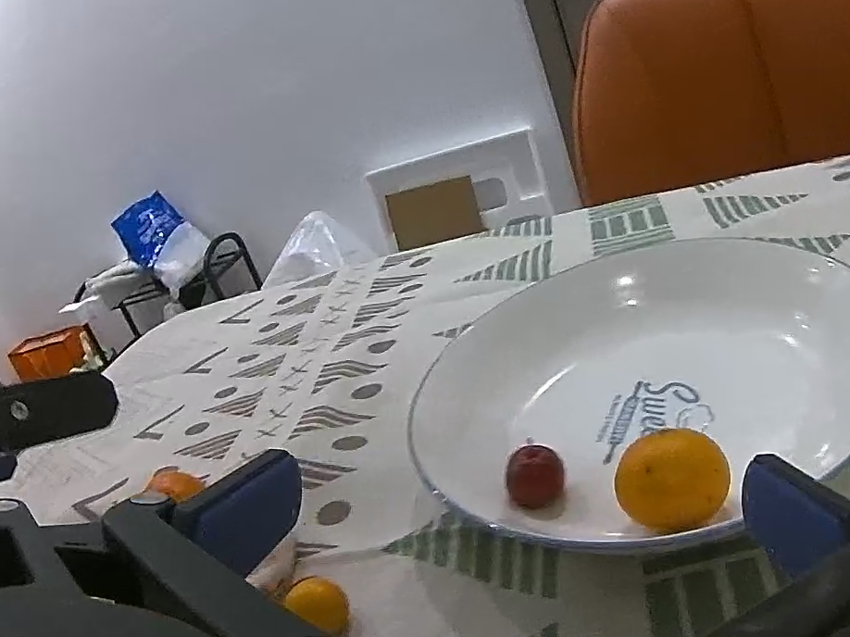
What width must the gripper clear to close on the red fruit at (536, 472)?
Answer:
It measures about 23 millimetres.
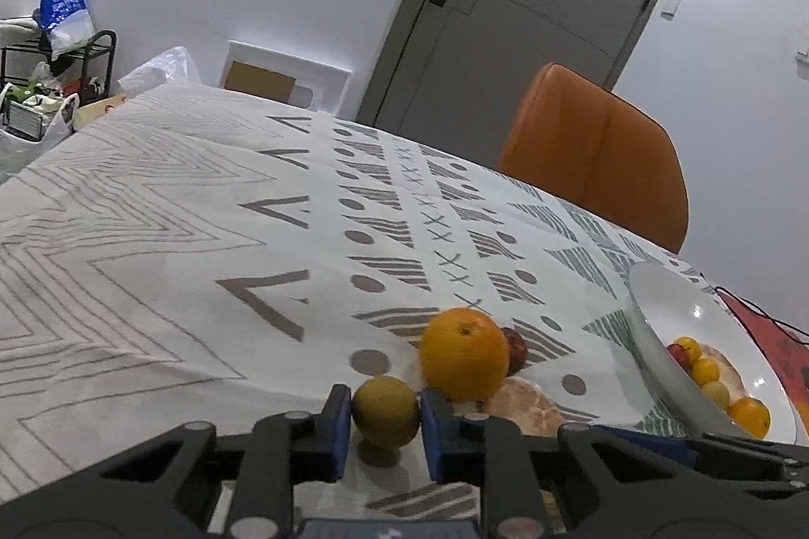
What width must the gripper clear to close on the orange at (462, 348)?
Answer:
It measures about 40 millimetres.
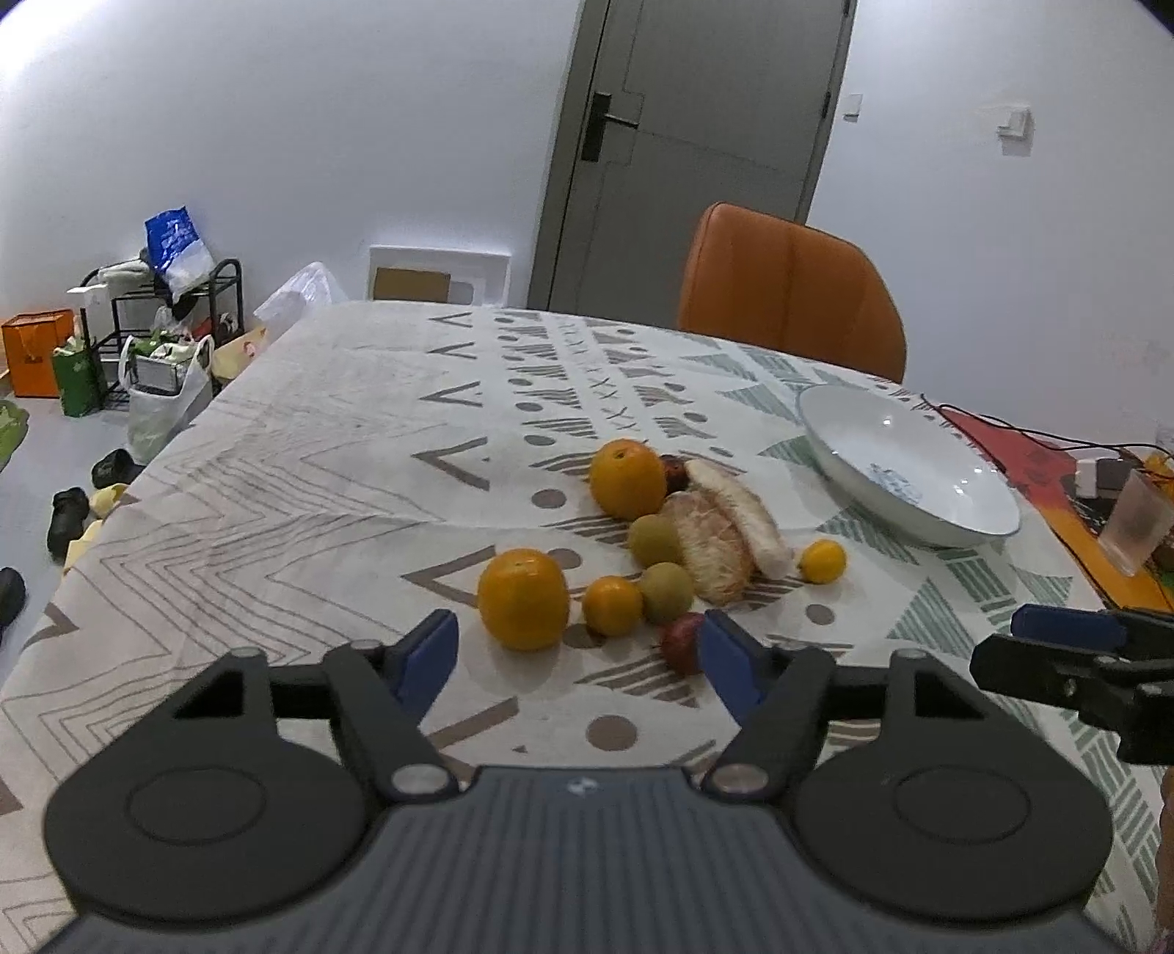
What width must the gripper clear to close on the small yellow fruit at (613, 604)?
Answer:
It measures about 25 millimetres.
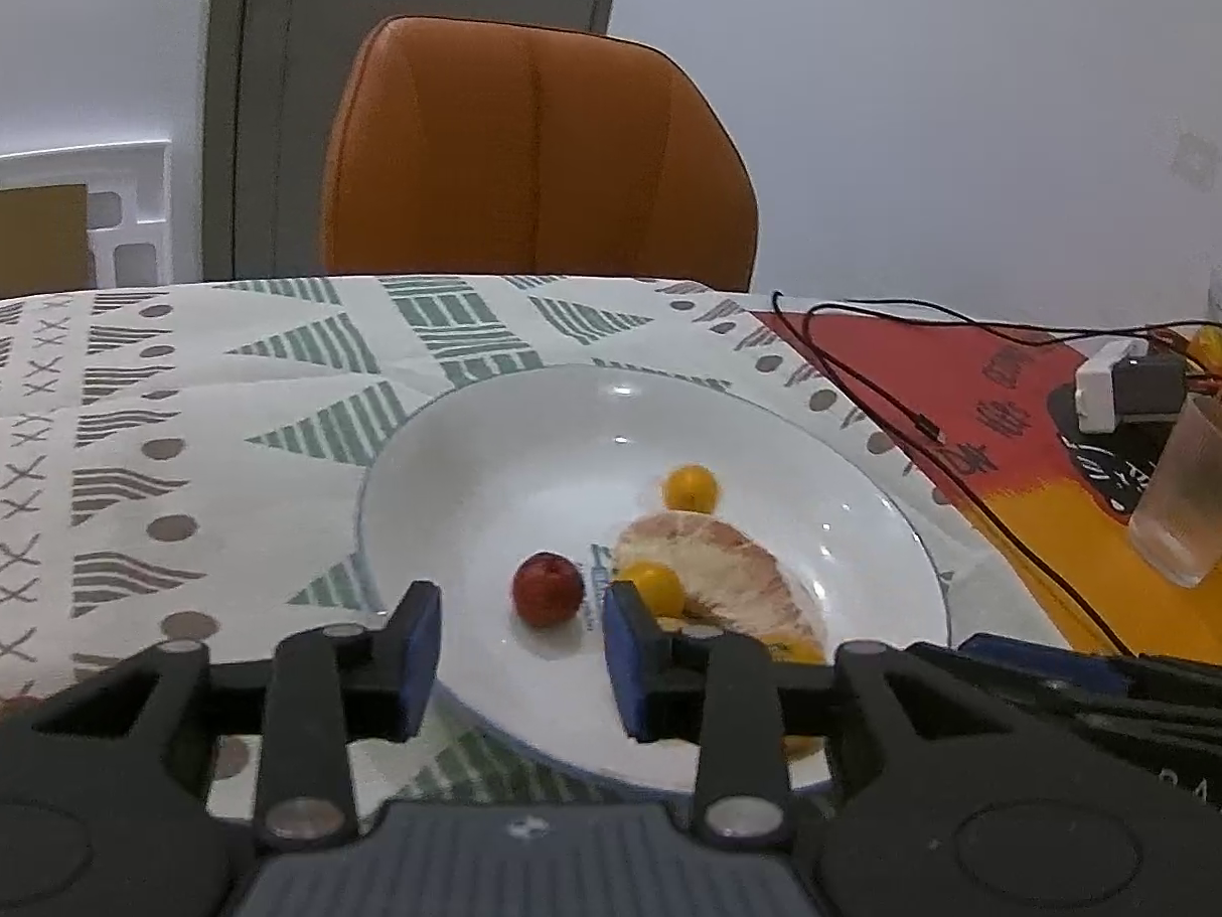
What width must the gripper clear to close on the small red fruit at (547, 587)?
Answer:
It measures about 23 millimetres.
